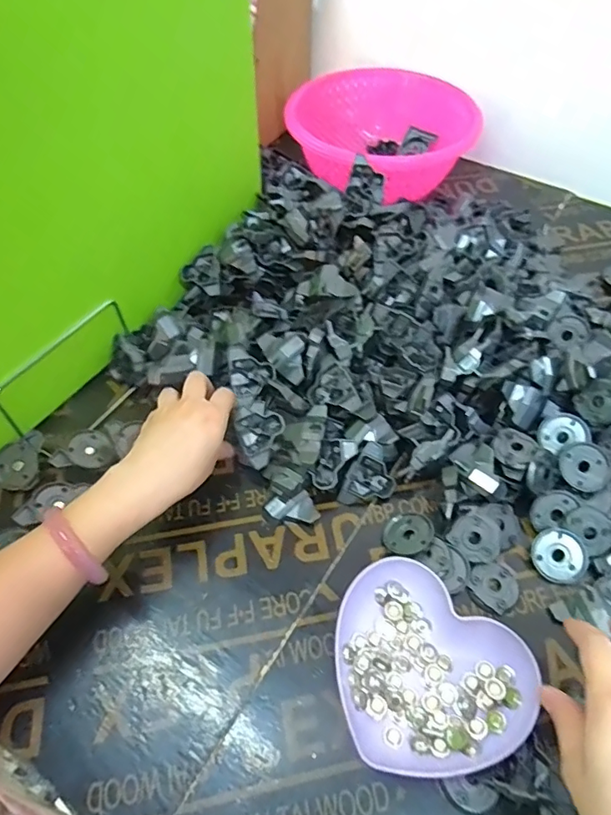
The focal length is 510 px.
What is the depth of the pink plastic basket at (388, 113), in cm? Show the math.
Opposite edges: (284, 125), (483, 125)
Physical span ≈ 27.8 cm
Span in pixels = 483 - 284 = 199 px
Depth = focal length · physical span / span in pixels = 510 · 27.8 / 199 = 71.2 cm
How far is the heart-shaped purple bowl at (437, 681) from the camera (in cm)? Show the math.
Opposite edges: (413, 559), (413, 778)
Physical span ≈ 16.3 cm
Span in pixels = 778 - 559 = 219 px
Depth = focal length · physical span / span in pixels = 510 · 16.3 / 219 = 38.0 cm
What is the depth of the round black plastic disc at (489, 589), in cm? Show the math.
Opposite edges: (496, 562), (497, 615)
Physical span ≈ 4.4 cm
Span in pixels = √((497 - 496)² + (615 - 562)²) = 53 px
Depth = focal length · physical span / span in pixels = 510 · 4.4 / 53 = 42.3 cm
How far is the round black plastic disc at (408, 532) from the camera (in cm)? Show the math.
Opposite edges: (381, 536), (434, 536)
Physical span ≈ 4.7 cm
Span in pixels = 434 - 381 = 53 px
Depth = focal length · physical span / span in pixels = 510 · 4.7 / 53 = 45.2 cm
